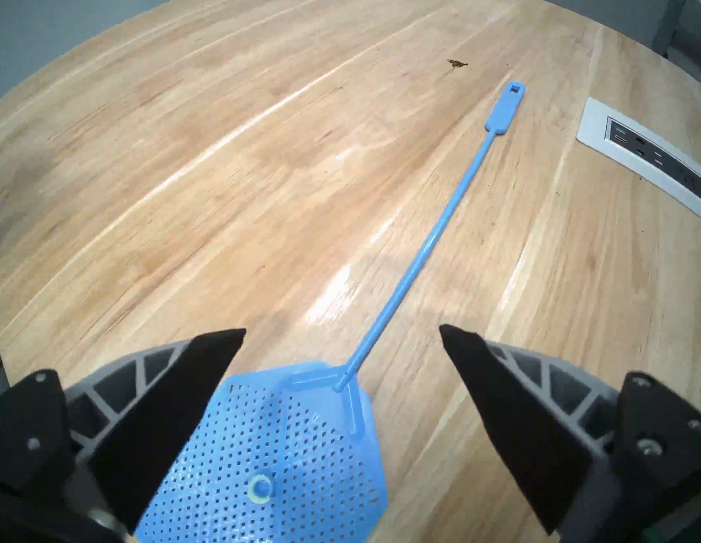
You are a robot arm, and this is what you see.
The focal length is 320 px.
A straight line from the surface at (221, 10) to the bug located at (457, 64) would be forty-two centimetres long.
The Euclidean distance from the surface at (186, 321) to the surface at (328, 102) measures twenty-five centimetres.
The distance of the surface at (449, 183) from the surface at (602, 48) is about fifty-three centimetres.
From where the picture was taken, the bug located at (457, 64) is about thirty-six centimetres away.
Seen from the camera, the surface at (128, 127) lies at a depth of twenty-nine centimetres.
Between the surface at (128, 127) and the surface at (640, 125), the distance is sixty centimetres.
By my estimate, the surface at (328, 102) is thirty-one centimetres from the camera.
